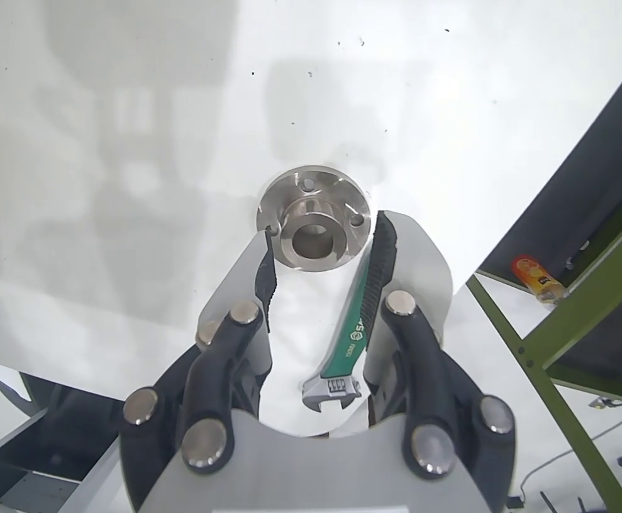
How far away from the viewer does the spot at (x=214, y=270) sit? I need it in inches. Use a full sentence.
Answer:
In this image, the depth of the spot at (x=214, y=270) is roughly 6.7 inches.
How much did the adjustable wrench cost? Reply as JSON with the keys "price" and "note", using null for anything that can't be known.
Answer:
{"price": null, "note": "The photo doesn't show what the wrench cost."}
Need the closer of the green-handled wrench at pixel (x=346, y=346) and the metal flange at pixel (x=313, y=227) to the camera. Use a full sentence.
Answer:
Of the green-handled wrench at pixel (x=346, y=346) and the metal flange at pixel (x=313, y=227), nearest the camera position is the metal flange.
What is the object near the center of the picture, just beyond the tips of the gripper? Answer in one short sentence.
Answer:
It is a round metal flange with a raised hollow hub.
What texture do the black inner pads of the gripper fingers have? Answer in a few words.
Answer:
Ridged, with small teeth
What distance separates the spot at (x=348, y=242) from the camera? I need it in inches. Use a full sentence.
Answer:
The distance from the camera to the spot at (x=348, y=242) comes out to 5.4 inches.
